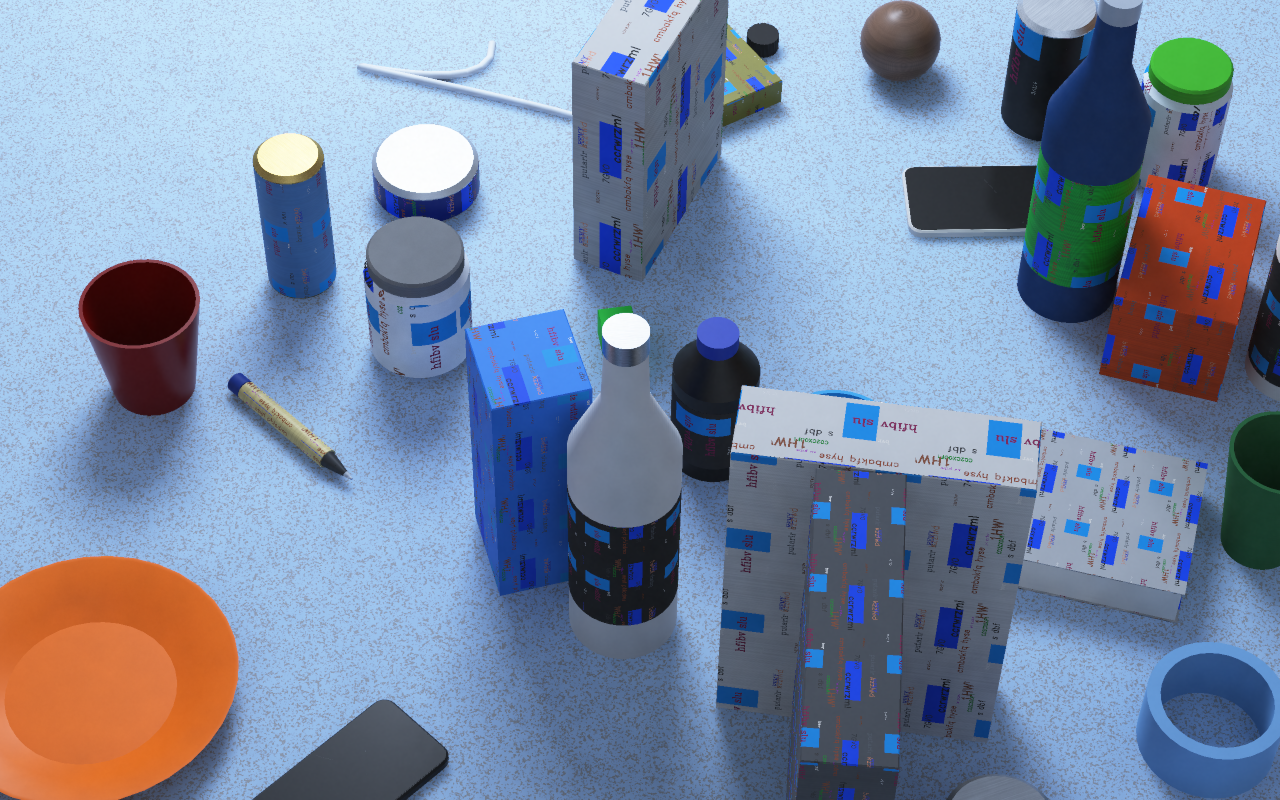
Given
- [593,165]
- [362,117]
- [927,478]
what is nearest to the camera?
[927,478]

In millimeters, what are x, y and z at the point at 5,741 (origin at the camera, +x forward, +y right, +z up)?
(1833, -428, -230)

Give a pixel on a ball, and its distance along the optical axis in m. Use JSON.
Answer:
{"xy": [900, 40], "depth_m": 2.222}

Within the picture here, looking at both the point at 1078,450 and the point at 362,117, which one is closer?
the point at 1078,450

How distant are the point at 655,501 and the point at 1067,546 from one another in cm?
33.0

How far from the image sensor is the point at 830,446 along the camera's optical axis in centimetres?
165.7

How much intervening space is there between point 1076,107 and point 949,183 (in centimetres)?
24.3

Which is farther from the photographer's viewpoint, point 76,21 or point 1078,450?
point 76,21

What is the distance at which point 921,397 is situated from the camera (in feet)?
6.719

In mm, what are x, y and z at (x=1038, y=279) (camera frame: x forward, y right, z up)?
(2079, 305, 92)

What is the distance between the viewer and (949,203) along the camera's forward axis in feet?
7.115

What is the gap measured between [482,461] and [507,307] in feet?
0.865

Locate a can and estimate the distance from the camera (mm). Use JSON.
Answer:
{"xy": [426, 172], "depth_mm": 2147}

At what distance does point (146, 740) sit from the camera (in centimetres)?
183.8

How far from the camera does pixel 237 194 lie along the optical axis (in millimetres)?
2178

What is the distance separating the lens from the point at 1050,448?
77.67 inches

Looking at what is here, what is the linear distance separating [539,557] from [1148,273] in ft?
1.654

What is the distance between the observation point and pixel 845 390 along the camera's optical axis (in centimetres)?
205.2

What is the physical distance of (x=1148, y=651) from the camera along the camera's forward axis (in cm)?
190.0
